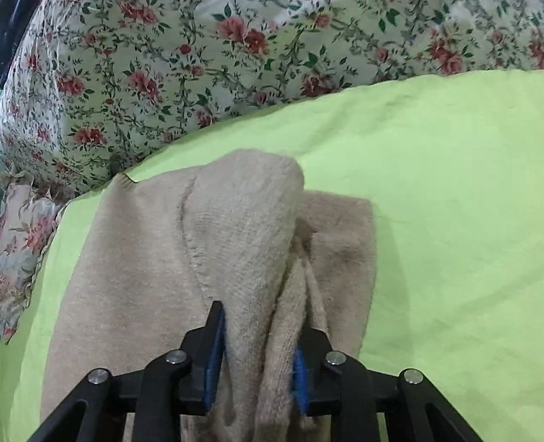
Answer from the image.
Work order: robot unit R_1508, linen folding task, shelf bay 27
(1) Judge whether the point @ (x=257, y=34) lies more than 90 mm away from the camera.
Solution: yes
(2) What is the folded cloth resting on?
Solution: A light green sheet
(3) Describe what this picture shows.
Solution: A black gripper is at a folded greyish-beige cloth lying on light green fabric, with flowered fabric behind it.
(4) Could you tell me how far apart point (x=271, y=117) and the lime green sheet @ (x=469, y=200) really are? Answer in mm.
Solution: 199
(5) Tell me the distance from the viewpoint to point (x=271, y=117). Answer in mm.
Solution: 254
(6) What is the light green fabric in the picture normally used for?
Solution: It is normally spread over a bed or another surface to cover it.
(7) Checking: how far is point (x=192, y=269) from my camera right now? Answer in mm.
Solution: 132
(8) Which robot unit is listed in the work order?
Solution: R_1508
